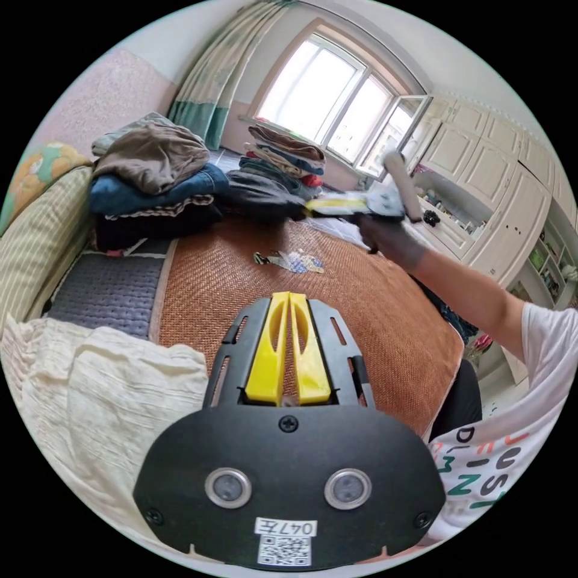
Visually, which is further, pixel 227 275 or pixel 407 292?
pixel 407 292

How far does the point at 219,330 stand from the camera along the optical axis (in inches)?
8.25

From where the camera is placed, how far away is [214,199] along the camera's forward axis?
0.296m

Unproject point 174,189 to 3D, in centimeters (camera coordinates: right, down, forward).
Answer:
(-19.4, -17.1, 20.8)

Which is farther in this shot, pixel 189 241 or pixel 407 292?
pixel 407 292

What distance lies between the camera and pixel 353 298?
413 millimetres

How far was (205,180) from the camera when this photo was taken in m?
0.246

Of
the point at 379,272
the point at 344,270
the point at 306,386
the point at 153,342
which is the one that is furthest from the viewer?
the point at 379,272

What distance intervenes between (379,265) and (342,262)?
13.49 inches

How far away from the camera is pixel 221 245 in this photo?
325 mm

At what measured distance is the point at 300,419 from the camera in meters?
0.047

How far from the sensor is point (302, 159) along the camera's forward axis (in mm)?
619

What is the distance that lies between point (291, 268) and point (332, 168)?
2511 mm

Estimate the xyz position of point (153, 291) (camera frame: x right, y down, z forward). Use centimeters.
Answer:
(-20.0, -0.3, 19.8)

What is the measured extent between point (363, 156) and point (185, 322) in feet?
10.644

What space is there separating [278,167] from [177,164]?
598 mm

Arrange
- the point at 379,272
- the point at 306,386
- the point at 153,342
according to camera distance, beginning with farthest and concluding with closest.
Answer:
the point at 379,272, the point at 153,342, the point at 306,386

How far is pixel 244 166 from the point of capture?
732mm

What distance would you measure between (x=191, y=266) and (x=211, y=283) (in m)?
0.052

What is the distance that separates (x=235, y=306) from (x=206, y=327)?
0.057m

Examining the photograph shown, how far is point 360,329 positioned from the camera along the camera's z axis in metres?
0.336

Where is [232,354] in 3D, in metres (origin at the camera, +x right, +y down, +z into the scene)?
(-0.028, 0.029, 0.075)

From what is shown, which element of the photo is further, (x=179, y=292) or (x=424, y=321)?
(x=424, y=321)
